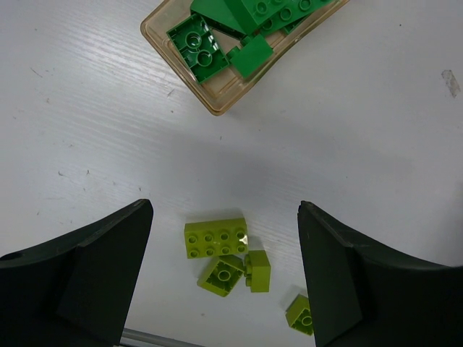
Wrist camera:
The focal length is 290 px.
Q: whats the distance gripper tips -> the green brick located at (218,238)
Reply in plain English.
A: The Euclidean distance from the gripper fingertips to the green brick located at (218,238) is 14.3 centimeters.
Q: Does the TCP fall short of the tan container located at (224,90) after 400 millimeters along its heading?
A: no
